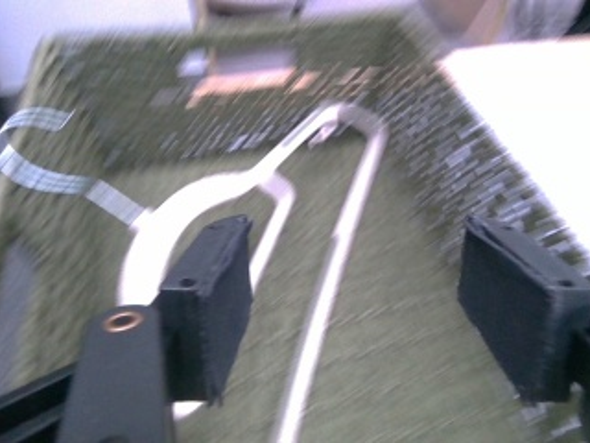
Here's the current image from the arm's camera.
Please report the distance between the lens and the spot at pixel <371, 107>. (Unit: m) 0.361 m
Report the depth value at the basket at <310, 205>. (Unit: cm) 32.8 cm
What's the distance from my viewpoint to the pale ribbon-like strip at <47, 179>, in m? 0.232 m
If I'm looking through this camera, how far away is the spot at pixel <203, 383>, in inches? 2.9 in
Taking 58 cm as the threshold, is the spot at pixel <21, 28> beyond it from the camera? yes
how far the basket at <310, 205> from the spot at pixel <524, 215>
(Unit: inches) 6.6 in
